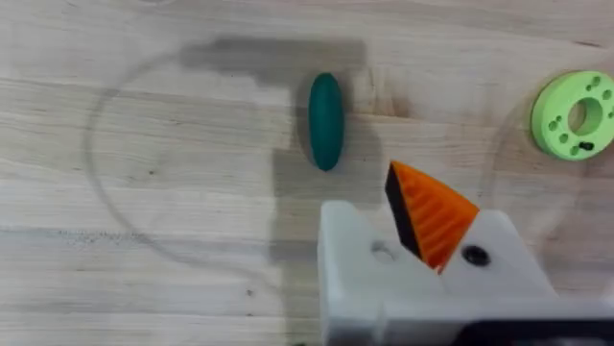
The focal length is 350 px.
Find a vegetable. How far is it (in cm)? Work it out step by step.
Position in the image: (326, 121)
Edge pixels: (326, 72), (326, 170)
Apparent size = 170 - 72 = 98 px
True size ≈ 8.9 cm
Distance from the camera = focal length × true size / apparent size = 350 × 8.9 / 98 = 31.8 cm
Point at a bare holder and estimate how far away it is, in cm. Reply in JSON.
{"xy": [545, 117], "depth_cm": 35.8}
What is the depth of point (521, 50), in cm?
36.3
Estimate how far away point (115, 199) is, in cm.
33.8
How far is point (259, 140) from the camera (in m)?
0.346
